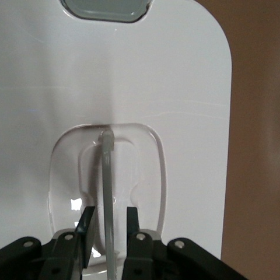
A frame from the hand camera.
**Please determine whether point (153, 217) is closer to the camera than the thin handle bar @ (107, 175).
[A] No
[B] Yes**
A

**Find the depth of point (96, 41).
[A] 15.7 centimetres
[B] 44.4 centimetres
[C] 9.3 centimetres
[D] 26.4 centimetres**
A

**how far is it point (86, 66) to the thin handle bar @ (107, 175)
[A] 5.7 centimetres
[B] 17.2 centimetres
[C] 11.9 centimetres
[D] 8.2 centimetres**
D

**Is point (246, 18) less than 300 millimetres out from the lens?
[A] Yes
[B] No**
B

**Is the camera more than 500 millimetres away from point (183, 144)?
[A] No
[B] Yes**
A

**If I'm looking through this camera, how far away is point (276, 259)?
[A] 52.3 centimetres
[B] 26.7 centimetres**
A

